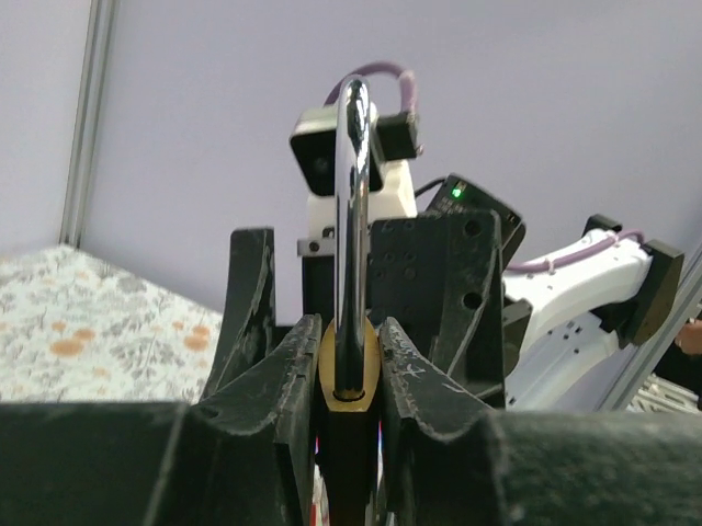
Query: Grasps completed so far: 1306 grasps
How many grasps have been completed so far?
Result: 1306 grasps.
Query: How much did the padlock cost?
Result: I can't tell from the photo.
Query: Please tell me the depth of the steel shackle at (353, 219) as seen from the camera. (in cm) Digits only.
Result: 10.8
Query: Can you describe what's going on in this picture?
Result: A dark gripper holds what looks like a brass padlock with a shiny metal shackle, with another robot arm and a floral-patterned surface behind it.
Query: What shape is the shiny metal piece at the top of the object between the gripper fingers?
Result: It looks like a narrow loop with a rounded top, seen nearly edge-on.
